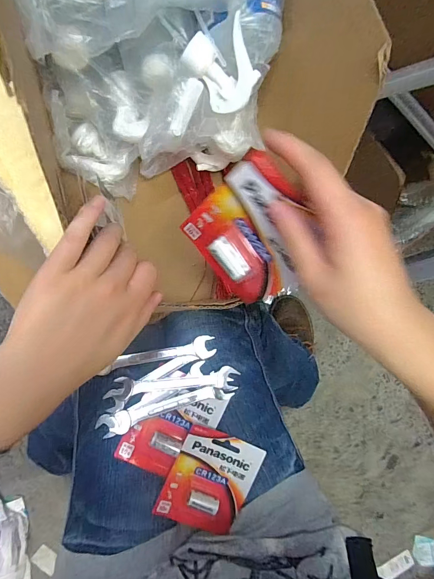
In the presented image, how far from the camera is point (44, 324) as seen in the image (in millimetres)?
208

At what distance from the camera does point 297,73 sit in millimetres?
311

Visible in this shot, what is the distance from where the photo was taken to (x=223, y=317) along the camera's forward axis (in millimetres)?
416

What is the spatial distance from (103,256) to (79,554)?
0.35 metres

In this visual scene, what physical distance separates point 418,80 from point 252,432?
425 mm

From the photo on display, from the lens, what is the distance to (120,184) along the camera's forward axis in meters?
0.39

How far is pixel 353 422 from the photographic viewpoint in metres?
0.86

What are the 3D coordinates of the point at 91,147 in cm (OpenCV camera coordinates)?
(-13.4, -15.1, 36.8)

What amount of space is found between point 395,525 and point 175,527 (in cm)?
72.3

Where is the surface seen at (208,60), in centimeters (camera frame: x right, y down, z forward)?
(-0.7, -19.2, 29.0)

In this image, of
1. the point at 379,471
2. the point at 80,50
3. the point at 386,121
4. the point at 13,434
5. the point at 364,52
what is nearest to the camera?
the point at 13,434

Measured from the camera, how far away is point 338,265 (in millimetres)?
192

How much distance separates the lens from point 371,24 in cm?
23.9

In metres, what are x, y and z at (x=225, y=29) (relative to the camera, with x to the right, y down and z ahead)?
(0.007, -0.218, 0.290)

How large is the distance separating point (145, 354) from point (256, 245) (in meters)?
0.21

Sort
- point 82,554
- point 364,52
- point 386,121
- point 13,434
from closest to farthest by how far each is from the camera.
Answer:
point 13,434 < point 364,52 < point 82,554 < point 386,121

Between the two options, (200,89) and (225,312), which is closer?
(200,89)

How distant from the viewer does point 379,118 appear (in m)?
0.62

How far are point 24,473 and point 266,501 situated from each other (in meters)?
0.61

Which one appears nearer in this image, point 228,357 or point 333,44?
point 333,44

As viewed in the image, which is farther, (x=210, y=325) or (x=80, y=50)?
(x=210, y=325)

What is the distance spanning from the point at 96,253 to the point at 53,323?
54mm

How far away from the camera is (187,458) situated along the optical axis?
38.6 cm
